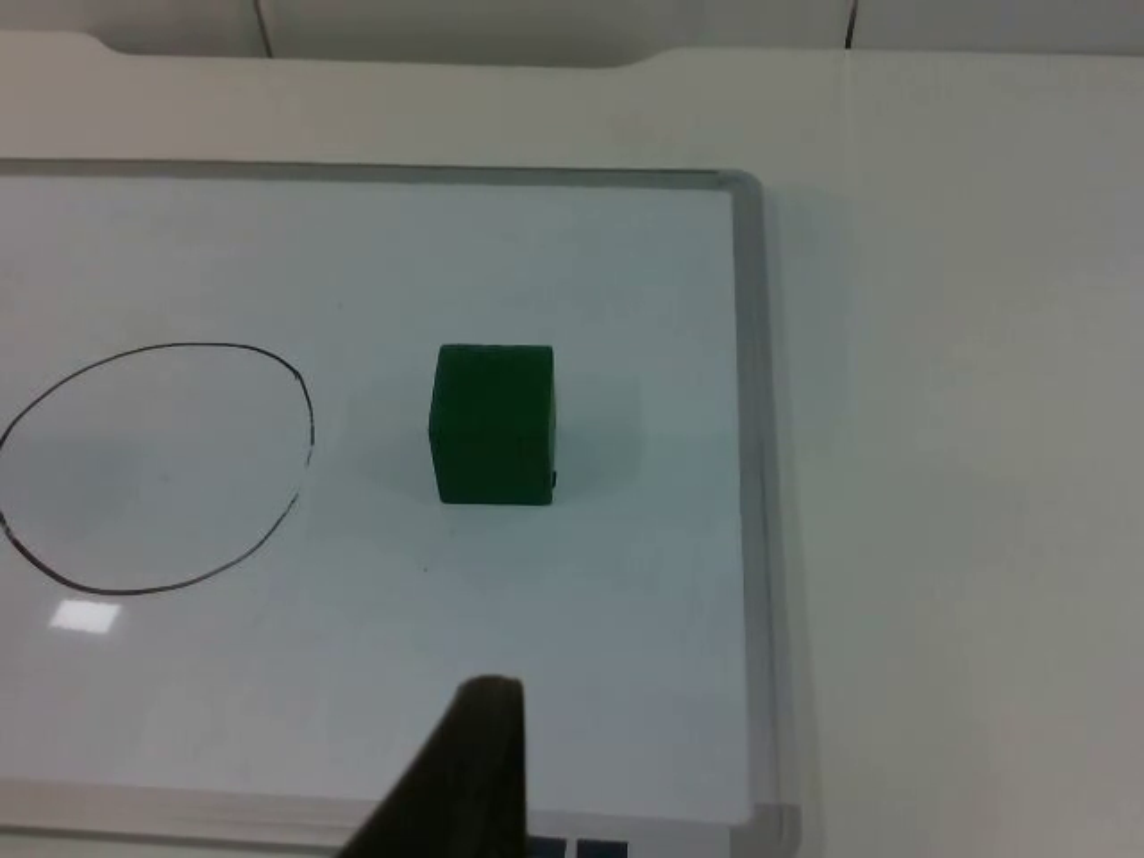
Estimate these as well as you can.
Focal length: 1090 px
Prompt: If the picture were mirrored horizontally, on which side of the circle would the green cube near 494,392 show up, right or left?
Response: left

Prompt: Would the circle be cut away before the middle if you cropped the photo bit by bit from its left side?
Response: yes

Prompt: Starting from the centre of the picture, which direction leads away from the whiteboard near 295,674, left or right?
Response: right

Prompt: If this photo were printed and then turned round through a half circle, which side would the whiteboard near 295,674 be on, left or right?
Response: right

